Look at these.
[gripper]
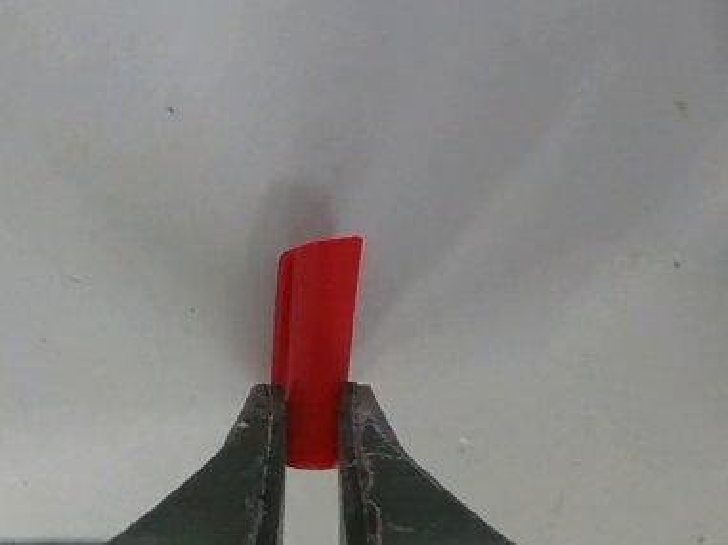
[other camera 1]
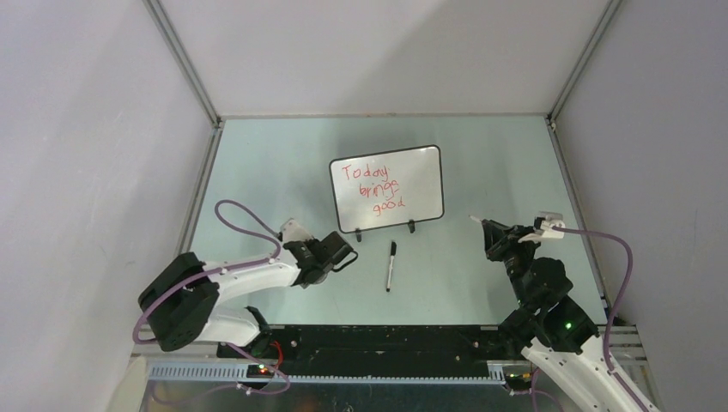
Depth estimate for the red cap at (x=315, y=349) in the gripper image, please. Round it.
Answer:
15 centimetres
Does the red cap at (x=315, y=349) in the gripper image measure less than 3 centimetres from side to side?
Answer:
Yes
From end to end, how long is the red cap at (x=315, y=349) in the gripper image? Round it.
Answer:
4 centimetres
